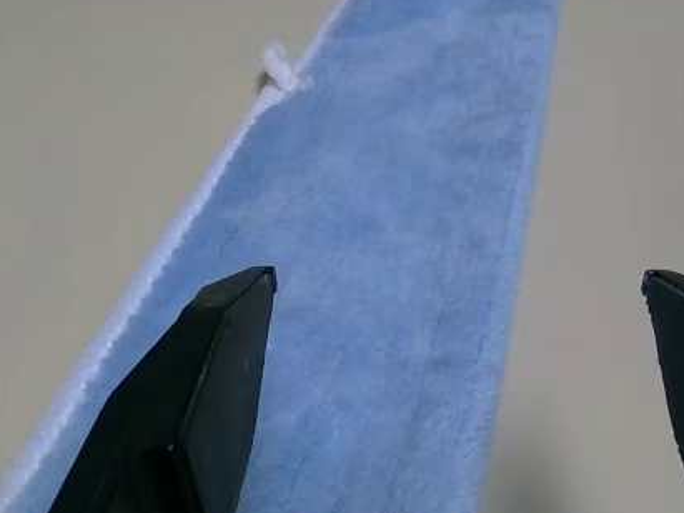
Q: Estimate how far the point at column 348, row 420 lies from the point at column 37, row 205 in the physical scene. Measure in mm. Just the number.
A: 149
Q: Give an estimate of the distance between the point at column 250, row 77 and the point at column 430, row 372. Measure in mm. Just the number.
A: 170
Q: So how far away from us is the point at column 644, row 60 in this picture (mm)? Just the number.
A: 296
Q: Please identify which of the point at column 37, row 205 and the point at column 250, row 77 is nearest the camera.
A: point at column 37, row 205
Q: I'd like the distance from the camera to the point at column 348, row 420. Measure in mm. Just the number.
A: 187
